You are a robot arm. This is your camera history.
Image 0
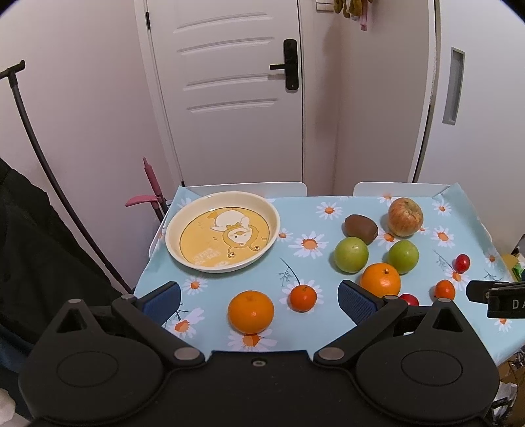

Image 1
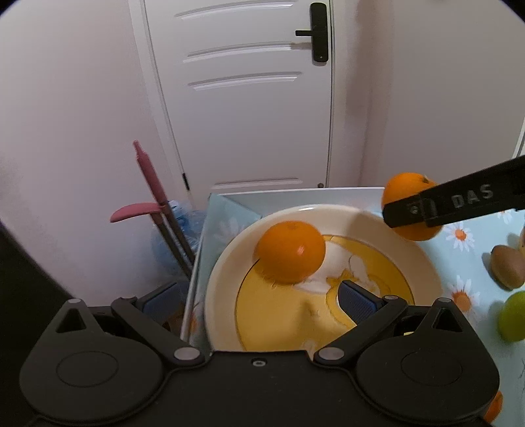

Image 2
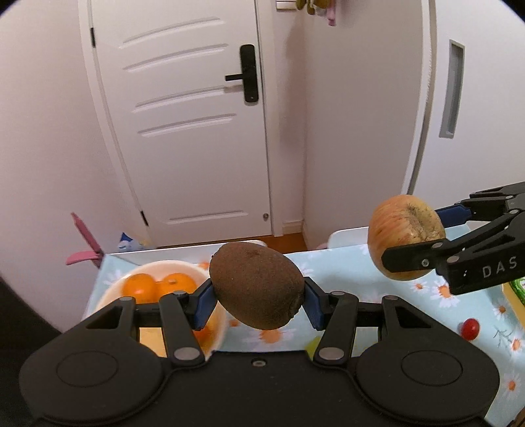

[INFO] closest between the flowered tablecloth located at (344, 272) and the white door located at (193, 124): the flowered tablecloth
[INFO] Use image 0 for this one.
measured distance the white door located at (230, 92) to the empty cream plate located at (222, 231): 991mm
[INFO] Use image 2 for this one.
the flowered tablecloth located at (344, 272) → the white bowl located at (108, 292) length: 364mm
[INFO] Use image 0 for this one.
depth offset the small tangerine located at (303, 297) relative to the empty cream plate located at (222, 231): -138mm
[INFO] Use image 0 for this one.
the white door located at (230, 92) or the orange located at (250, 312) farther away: the white door
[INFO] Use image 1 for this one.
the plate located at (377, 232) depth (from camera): 230mm
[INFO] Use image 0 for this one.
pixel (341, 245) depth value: 350mm
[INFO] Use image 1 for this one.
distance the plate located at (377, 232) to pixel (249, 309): 146mm
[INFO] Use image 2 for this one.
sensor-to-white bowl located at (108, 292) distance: 313mm
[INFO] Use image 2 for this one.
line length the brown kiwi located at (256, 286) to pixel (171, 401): 88mm
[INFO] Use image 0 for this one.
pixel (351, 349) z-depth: 62mm
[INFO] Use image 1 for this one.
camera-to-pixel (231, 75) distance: 889mm
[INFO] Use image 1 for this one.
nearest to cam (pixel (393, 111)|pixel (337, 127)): pixel (393, 111)
